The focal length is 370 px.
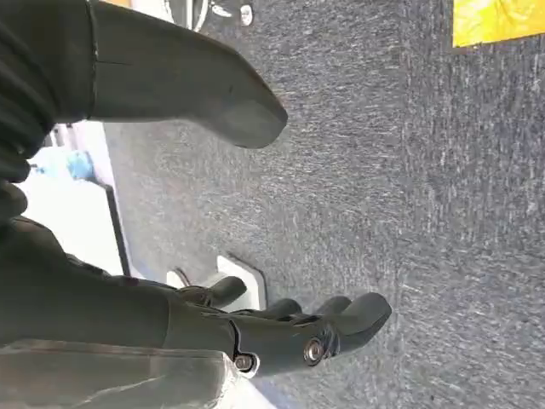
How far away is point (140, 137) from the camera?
1628 mm

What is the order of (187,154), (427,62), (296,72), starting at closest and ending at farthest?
(427,62)
(296,72)
(187,154)

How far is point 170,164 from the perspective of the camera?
1448 mm

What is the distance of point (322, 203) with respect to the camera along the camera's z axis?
84.5 centimetres

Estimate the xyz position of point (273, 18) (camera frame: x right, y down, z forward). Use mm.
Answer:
(4, -412, 813)

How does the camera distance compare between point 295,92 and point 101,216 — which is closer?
point 295,92

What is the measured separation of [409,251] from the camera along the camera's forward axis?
68.6 centimetres

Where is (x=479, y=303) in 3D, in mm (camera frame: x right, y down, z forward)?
(343, 164, 593)

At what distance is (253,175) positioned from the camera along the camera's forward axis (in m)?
1.028

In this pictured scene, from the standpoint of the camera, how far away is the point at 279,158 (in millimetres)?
921

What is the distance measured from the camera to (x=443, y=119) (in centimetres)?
57.2

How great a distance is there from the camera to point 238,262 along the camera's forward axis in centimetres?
121.9

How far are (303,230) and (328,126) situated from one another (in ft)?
0.904

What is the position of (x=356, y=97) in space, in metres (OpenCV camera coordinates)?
(0.160, -0.203, 0.696)

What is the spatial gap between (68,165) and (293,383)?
9.547 ft

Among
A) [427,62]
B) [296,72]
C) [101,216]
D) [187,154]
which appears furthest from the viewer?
[101,216]

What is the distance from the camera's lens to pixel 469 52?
518mm

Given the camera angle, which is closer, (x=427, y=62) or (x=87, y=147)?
(x=427, y=62)

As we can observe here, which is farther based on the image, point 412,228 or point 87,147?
point 87,147

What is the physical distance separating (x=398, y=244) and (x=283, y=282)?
1.412 feet

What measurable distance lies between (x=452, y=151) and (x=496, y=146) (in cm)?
6.7

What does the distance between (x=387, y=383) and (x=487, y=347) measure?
0.944ft

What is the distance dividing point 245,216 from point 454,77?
28.01 inches
